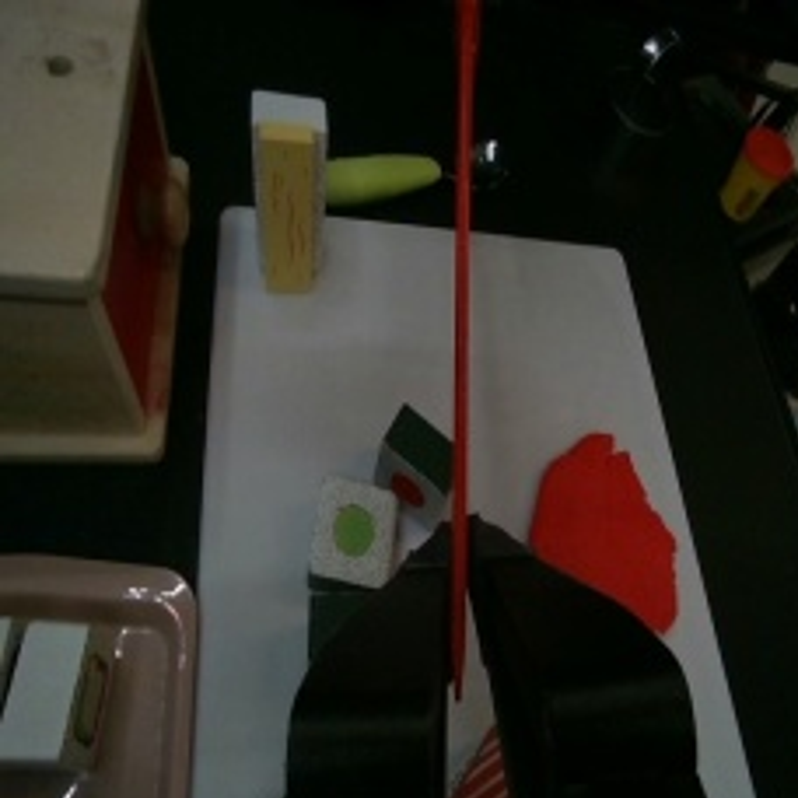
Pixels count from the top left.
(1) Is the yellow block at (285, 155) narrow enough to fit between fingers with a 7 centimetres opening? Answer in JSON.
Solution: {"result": true}
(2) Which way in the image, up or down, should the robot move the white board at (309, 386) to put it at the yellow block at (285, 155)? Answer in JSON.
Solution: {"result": "up"}
